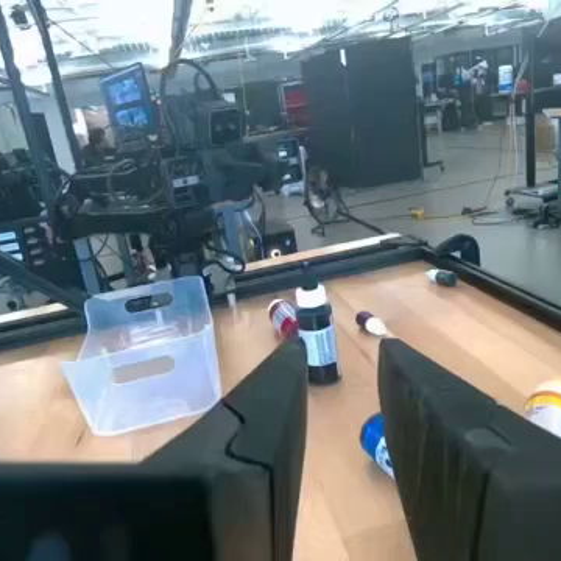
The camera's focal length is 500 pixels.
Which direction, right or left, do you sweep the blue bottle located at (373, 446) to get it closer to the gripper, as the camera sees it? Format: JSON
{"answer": "left"}
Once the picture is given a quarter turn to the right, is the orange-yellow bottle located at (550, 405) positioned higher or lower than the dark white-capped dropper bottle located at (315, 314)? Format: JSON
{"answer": "lower"}
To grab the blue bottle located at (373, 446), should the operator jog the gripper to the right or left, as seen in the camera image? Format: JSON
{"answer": "right"}
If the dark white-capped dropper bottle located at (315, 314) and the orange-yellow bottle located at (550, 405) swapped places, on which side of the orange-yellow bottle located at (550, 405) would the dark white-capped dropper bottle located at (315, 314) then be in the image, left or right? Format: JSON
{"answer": "right"}
